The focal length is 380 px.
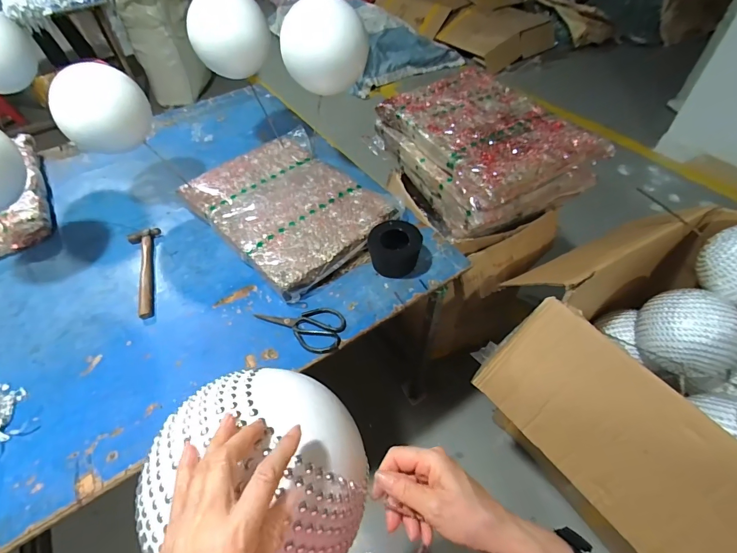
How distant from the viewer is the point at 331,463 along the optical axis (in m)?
0.31

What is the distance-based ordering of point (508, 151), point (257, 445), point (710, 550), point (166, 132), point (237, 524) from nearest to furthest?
point (237, 524)
point (257, 445)
point (710, 550)
point (508, 151)
point (166, 132)

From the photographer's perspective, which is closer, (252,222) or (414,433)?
(252,222)

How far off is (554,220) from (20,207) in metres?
1.49

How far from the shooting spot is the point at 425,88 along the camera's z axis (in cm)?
119.5

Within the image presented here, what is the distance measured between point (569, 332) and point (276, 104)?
1.35 metres

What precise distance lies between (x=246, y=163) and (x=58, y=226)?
540 mm

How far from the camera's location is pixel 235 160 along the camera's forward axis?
3.637ft

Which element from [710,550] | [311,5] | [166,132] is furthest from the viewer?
[166,132]

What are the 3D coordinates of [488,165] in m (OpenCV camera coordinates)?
(0.288, -0.265, 0.910)

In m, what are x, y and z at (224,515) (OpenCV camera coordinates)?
(-0.087, 0.144, 0.231)

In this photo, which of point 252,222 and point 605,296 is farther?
point 605,296

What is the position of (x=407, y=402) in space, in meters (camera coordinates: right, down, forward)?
(0.144, 0.466, 1.409)

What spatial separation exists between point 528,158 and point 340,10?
546mm

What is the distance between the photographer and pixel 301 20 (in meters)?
0.84

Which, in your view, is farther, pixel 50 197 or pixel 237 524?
pixel 50 197

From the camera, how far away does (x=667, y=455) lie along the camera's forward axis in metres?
0.68

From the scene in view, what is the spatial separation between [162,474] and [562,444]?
748mm

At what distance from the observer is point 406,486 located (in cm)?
31.8

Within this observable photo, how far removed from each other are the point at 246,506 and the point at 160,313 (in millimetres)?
704

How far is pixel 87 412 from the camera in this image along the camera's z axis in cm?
68.3

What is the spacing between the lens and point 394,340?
1.41m

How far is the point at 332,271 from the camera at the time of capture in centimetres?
85.4
